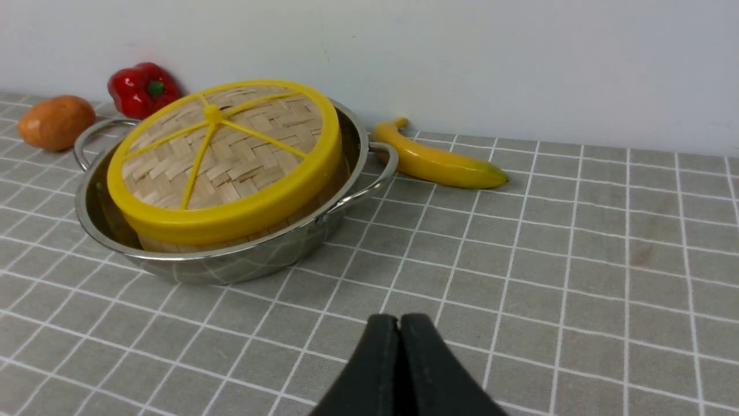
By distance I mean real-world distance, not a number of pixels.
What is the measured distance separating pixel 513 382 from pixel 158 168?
0.366m

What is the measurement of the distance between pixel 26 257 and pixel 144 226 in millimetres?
189

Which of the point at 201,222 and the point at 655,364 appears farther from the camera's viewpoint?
the point at 201,222

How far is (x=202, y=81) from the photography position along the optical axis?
716 millimetres

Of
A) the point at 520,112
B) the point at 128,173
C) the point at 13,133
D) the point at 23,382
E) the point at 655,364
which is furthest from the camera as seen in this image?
the point at 13,133

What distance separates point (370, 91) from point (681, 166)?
35.0cm

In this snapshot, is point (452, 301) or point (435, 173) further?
point (435, 173)

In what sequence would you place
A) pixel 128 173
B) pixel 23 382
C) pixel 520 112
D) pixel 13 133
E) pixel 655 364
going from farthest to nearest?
pixel 13 133
pixel 520 112
pixel 128 173
pixel 23 382
pixel 655 364

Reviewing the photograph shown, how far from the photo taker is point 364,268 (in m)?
0.480

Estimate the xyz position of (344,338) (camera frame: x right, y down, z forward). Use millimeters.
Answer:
(-29, 98, 424)

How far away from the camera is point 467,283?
453mm

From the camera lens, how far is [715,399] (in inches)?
13.92

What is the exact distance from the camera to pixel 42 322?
47.7 centimetres

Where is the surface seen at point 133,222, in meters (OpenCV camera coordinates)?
(-0.218, 0.004, 0.464)

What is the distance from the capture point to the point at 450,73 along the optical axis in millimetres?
583

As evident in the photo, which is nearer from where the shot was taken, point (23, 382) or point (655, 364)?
point (655, 364)

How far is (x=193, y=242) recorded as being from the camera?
1.458ft

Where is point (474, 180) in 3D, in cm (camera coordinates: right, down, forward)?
(9.6, -3.8, 53.4)

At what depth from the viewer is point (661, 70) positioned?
0.509 metres

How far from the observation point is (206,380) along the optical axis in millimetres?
411

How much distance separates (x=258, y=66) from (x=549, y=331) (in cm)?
47.7

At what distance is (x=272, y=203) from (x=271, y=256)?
46 mm

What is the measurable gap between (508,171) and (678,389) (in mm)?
272
